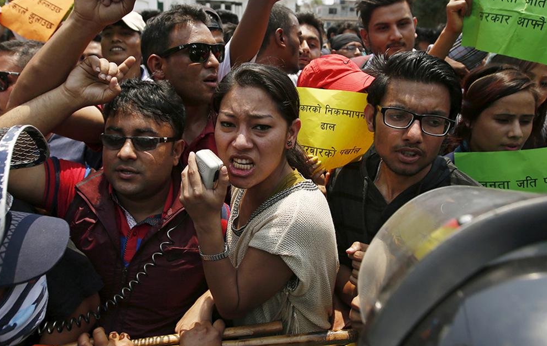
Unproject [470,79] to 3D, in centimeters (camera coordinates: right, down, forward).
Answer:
(128, -61, 279)

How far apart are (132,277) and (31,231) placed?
74 cm

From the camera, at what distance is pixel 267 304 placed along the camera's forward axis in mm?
1792

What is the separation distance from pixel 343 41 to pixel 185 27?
19.9 ft

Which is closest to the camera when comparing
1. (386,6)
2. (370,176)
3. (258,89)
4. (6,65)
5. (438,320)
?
(438,320)

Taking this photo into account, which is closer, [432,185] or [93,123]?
[432,185]

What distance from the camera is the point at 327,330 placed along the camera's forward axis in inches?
67.6

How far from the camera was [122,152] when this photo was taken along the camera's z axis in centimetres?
197

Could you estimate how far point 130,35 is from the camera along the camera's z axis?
367cm

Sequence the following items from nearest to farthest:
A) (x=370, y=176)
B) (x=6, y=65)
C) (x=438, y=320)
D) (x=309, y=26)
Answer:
(x=438, y=320), (x=370, y=176), (x=6, y=65), (x=309, y=26)

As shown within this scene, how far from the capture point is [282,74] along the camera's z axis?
78.6 inches

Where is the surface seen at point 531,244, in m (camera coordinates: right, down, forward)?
(0.36, 0.10, 0.60)

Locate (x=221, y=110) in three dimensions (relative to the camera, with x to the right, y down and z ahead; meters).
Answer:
(-0.25, -0.29, 1.95)

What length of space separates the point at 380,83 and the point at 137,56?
254cm

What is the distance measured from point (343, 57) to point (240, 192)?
1191 mm

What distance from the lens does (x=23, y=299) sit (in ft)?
3.85

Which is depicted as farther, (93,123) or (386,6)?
(386,6)

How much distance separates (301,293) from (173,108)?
116 centimetres

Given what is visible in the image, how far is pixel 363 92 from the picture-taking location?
238cm

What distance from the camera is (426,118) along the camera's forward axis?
1.97 meters

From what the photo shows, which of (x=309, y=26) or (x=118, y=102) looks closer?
(x=118, y=102)

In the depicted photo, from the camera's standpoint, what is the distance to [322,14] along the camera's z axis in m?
73.5

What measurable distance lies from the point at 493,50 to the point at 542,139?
0.95 meters
